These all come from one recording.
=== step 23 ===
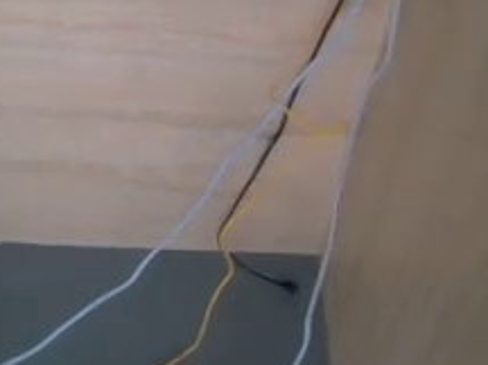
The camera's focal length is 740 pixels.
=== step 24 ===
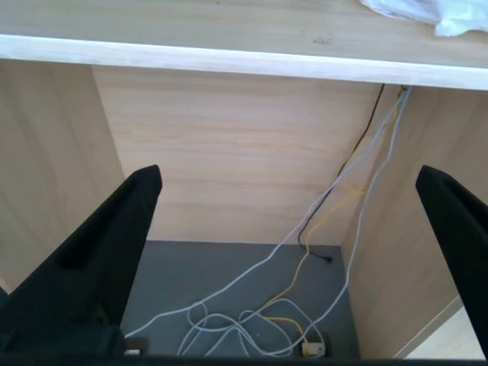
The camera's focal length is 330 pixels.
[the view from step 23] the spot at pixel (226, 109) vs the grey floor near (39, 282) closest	The spot at pixel (226, 109)
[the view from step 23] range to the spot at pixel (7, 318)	117.8 cm
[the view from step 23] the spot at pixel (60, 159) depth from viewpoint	111.3 cm
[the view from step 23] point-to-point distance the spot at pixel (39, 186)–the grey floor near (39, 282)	16.8 cm
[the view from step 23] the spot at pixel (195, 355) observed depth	117.1 cm
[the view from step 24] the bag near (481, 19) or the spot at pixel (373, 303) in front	The bag near (481, 19)
